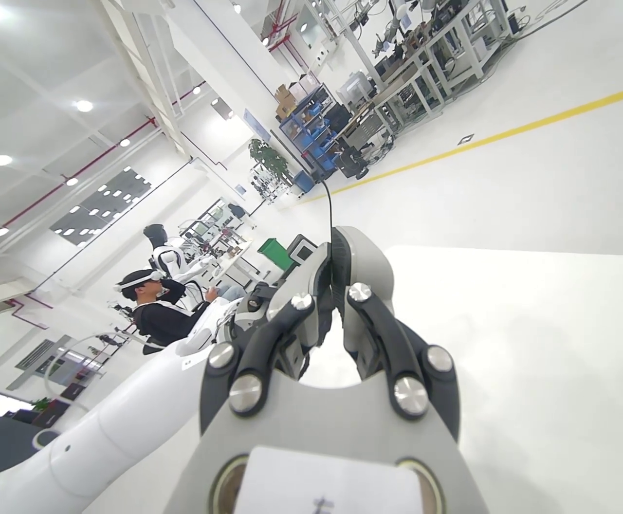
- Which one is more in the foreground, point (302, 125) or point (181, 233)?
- Out of point (302, 125) and point (181, 233), closest to the camera is point (302, 125).
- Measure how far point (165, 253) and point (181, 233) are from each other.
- As the crow flies, point (165, 253) to point (181, 233) is 3.61 m.
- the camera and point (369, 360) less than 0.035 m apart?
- No
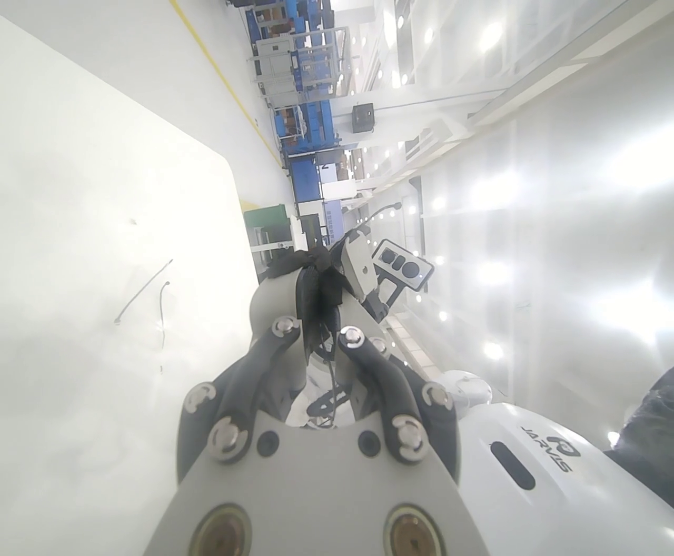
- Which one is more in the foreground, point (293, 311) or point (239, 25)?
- Out of point (293, 311) and point (239, 25), closest to the camera is point (293, 311).
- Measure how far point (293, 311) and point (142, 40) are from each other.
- As the crow flies, point (293, 311) to point (142, 40) is 2.25 m.
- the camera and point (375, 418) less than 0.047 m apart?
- No
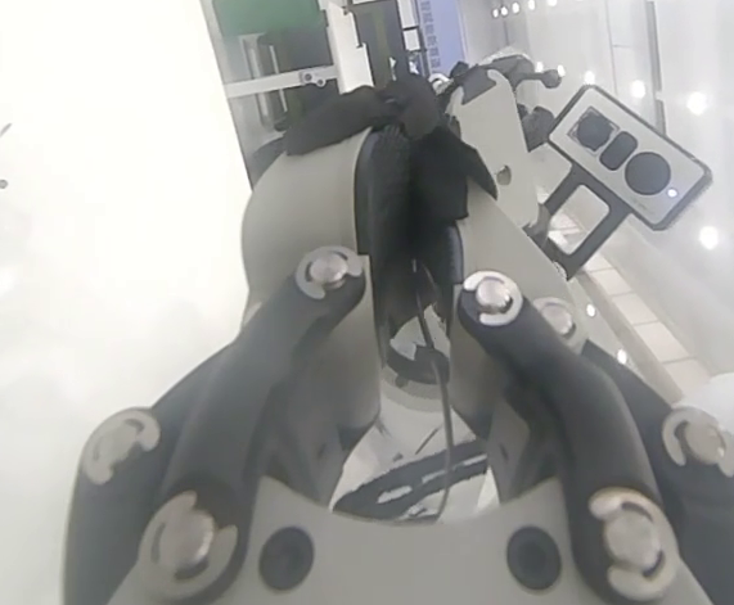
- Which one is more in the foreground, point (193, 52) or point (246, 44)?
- Out of point (193, 52) and point (246, 44), closest to the camera is point (193, 52).
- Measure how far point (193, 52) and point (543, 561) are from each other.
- As the crow flies, point (193, 52) to point (543, 561) is 0.72 m.
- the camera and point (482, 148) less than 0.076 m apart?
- No
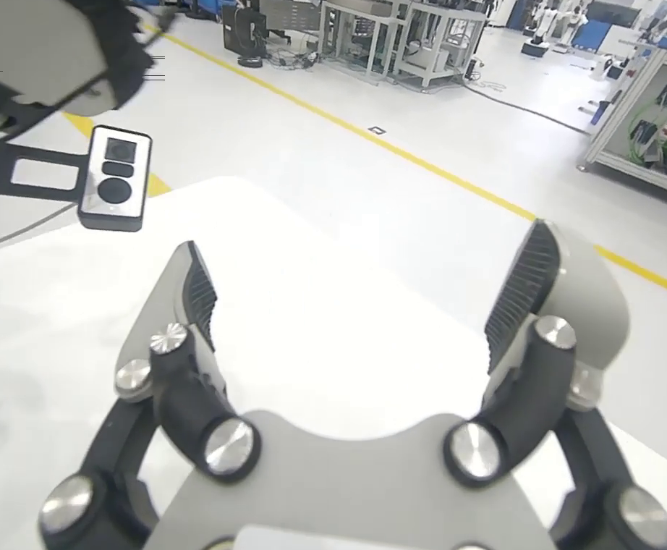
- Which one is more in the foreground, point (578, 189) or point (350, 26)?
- Out of point (578, 189) and point (350, 26), closest to the camera is point (578, 189).
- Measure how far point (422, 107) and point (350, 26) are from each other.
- As the crow flies, point (422, 107) to point (350, 26) is 1.54 m.
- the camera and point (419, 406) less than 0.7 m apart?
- Yes
